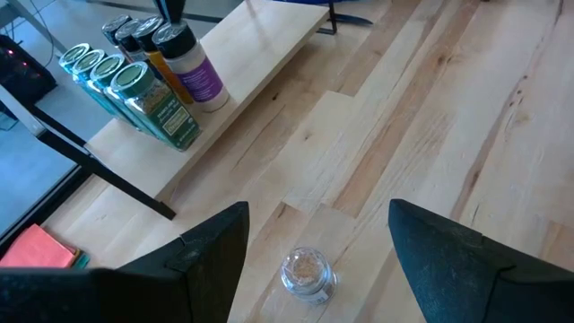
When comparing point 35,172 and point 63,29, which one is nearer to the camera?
point 35,172

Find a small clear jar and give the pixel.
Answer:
(306, 271)

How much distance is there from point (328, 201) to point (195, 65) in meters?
0.224

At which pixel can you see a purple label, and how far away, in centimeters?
[194, 73], 35.0 centimeters

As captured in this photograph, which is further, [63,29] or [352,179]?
[63,29]

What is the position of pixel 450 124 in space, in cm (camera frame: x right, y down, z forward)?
(19.0, -4.6, 33.9)

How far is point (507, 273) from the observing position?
0.185 ft

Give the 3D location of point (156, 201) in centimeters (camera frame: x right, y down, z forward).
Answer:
(-15.7, 4.4, 34.2)

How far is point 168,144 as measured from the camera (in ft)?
1.197

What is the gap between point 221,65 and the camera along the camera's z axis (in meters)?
0.460

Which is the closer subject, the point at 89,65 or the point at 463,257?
the point at 463,257

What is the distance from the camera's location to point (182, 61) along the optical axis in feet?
1.106

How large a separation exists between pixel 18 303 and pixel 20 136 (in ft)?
10.262

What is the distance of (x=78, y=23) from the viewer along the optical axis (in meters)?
3.190

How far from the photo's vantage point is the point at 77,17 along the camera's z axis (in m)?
3.311

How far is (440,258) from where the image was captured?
74mm

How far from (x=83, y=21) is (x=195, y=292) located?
13.690 ft

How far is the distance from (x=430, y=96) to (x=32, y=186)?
2440 mm

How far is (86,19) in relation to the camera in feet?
10.548
